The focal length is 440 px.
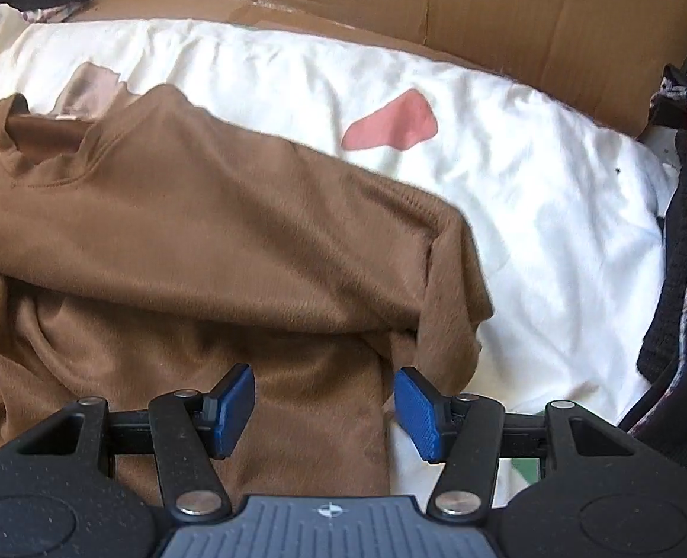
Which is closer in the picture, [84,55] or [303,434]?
[303,434]

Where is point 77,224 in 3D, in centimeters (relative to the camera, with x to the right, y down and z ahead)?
(-15.3, -3.0, 22.3)

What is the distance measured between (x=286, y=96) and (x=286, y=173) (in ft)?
0.472

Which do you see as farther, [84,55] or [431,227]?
[84,55]

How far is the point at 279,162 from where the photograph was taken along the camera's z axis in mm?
228

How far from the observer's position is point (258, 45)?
0.372 m

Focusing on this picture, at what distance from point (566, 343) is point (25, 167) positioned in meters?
0.373

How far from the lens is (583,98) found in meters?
0.343

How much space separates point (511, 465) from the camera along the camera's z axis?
200mm

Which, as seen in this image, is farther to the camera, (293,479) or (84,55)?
(84,55)

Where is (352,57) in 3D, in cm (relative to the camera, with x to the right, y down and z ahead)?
(0.9, -19.6, 36.1)

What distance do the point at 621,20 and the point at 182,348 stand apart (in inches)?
15.17

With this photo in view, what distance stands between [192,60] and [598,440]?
41.3 centimetres

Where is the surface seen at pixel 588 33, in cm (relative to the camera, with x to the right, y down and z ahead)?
(20.3, -19.8, 28.2)

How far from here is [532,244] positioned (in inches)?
10.46

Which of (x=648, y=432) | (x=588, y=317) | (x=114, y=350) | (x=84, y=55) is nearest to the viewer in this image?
(x=648, y=432)

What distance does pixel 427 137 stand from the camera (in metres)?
0.310

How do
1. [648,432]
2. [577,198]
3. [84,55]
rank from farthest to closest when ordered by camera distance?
[84,55]
[577,198]
[648,432]

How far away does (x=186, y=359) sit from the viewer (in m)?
0.218

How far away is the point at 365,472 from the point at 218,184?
0.163 metres

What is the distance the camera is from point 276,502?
0.058m

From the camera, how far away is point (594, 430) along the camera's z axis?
0.079 meters

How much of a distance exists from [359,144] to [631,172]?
0.738 ft
